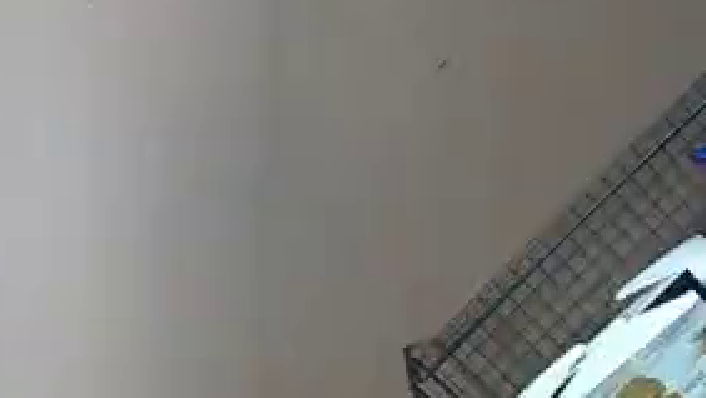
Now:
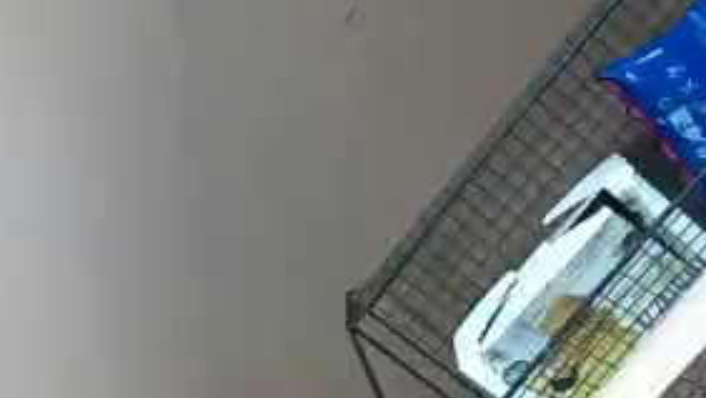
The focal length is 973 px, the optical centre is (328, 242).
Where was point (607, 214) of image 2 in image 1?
[693, 298]
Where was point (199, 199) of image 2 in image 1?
[263, 235]
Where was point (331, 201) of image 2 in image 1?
[400, 252]
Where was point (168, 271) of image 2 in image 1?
[223, 306]
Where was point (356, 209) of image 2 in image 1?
[425, 263]
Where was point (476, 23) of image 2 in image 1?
[572, 87]
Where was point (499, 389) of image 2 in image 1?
out of view
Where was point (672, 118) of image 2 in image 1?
out of view
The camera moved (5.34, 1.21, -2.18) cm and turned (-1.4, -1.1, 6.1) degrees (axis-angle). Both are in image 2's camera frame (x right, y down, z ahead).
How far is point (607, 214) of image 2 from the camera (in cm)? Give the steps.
In image 1: (693, 298)
Lens distortion: small
With the camera's turn undone = (693, 298) rotated by (1.4, 1.1, -6.1) degrees = (717, 234)
Parallax in x = 717 - 607 = 110 px
Pixels from centre = 717 - 328 = 389 px
Depth = (focal length * move right - pixels from centre * move ahead) / parallax = (973 * 5.34 - 389 * (-2.18)) / 110 = (5195.82 - (-848.02)) / 110 = 6043.84 / 110 = 54.9 cm
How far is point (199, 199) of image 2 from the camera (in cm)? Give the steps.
In image 1: (263, 235)
Lens distortion: small
With the camera's turn undone = (263, 235) rotated by (1.4, 1.1, -6.1) degrees = (280, 217)
Parallax in x = 280 - 199 = 81 px
Pixels from centre = 280 - 328 = -48 px
Depth = (focal length * move right - pixels from centre * move ahead) / parallax = (973 * 5.34 - (-48) * (-2.18)) / 81 = (5195.82 - 104.64) / 81 = 5091.18 / 81 = 62.9 cm
